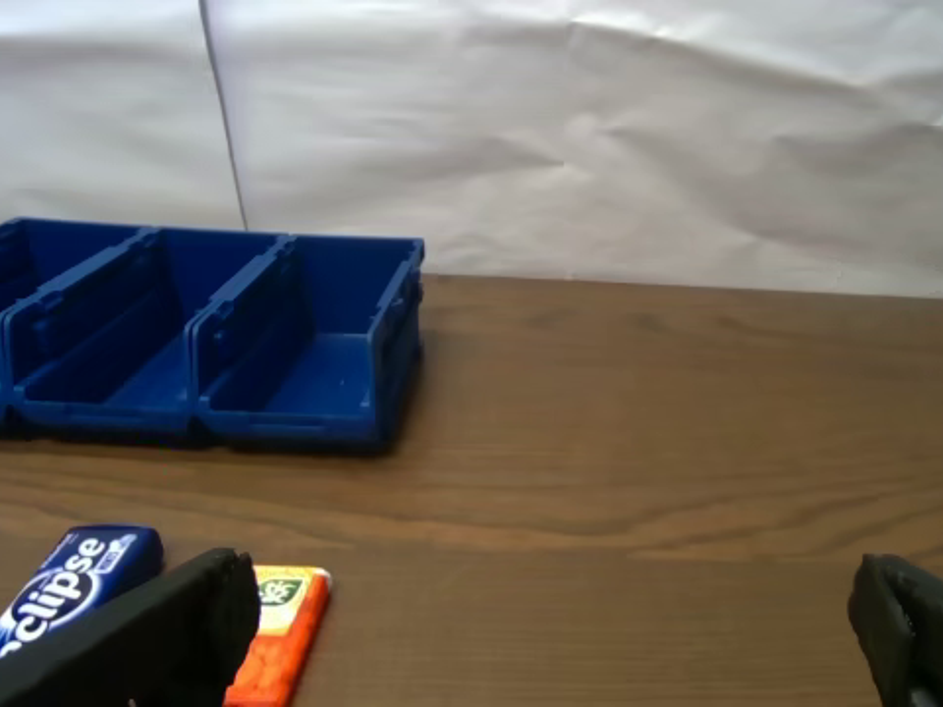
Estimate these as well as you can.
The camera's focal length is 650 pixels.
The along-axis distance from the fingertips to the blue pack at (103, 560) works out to 121 mm.
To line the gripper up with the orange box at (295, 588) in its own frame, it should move 116 mm left and 143 mm down.
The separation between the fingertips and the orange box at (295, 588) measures 220 mm.
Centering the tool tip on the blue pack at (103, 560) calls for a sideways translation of 196 mm left.
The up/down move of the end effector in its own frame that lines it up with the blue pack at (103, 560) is 129 mm down.
